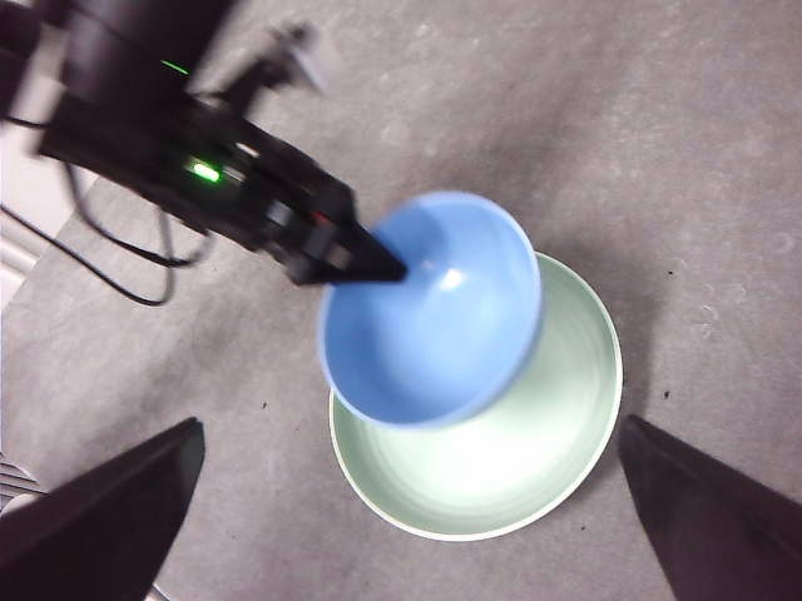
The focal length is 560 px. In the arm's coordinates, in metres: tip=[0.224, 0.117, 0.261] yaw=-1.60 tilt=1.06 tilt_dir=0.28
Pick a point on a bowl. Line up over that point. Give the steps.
Bowl: at (432, 307)
Spot straight below the gripper: (624, 591)
Offset right in the image ≈ -0.073 m
Offset up in the image ≈ 0.155 m
Image right, in the arm's axes = (cos(yaw), sin(yaw)) = (cos(-1.60), sin(-1.60)) = (-0.029, -1.000)
Image up, in the arm's axes = (-sin(yaw), cos(yaw)) = (1.000, -0.029)
Move = offset right · image right + offset up · image up = -0.073 · (-0.029, -1.000) + 0.155 · (1.000, -0.029) = (0.157, 0.069) m
New position = tip + move = (0.224, 0.117) + (0.157, 0.069) = (0.381, 0.186) m
Length of the move = √(0.157² + 0.069²) = 0.171 m
Lined up before moving (within 0.02 m)? 0.171 ≥ 0.02, so no
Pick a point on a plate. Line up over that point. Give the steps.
Plate: at (501, 465)
Spot straight below the gripper: (624, 591)
Offset right in the image ≈ -0.057 m
Offset up in the image ≈ 0.071 m
Image right, in the arm's axes = (cos(yaw), sin(yaw)) = (cos(-1.60), sin(-1.60)) = (-0.029, -1.000)
Image up, in the arm's axes = (-sin(yaw), cos(yaw)) = (1.000, -0.029)
Move = offset right · image right + offset up · image up = -0.057 · (-0.029, -1.000) + 0.071 · (1.000, -0.029) = (0.073, 0.055) m
New position = tip + move = (0.224, 0.117) + (0.073, 0.055) = (0.297, 0.172) m
Length of the move = √(0.073² + 0.055²) = 0.091 m
Lined up before moving (within 0.02 m)? 0.091 ≥ 0.02, so no
